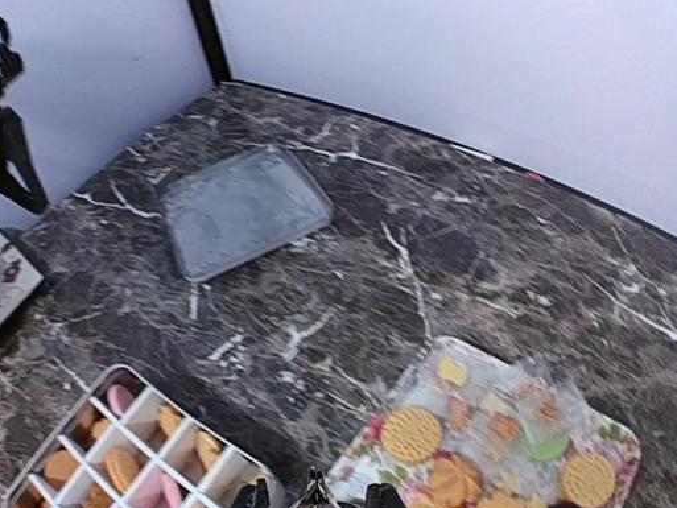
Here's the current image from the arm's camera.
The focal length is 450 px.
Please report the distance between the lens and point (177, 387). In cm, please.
39
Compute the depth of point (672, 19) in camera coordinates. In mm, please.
317
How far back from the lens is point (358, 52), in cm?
61
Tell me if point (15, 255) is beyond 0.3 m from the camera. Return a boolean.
true
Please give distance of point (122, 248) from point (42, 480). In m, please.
0.31
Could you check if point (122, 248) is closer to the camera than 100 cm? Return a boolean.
true
